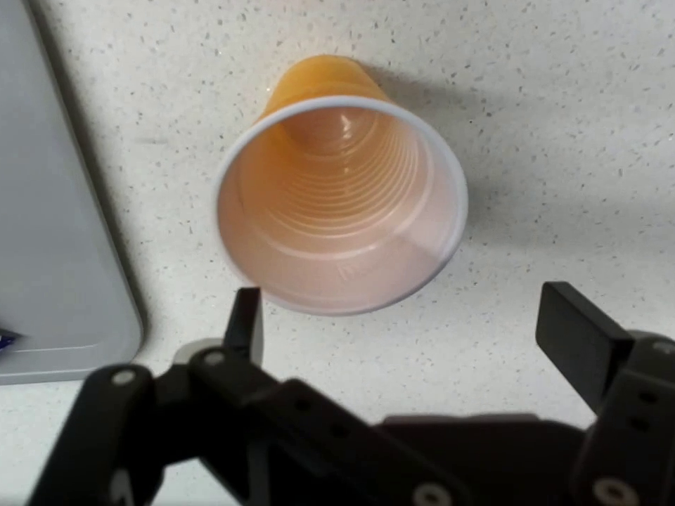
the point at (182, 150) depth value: 11.1 in
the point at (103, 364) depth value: 14.6 in
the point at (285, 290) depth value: 7.9 in
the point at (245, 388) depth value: 4.0 in
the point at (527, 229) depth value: 12.7 in
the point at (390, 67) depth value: 10.3 in
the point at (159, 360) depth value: 14.8 in
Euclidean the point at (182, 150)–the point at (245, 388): 8.2 in
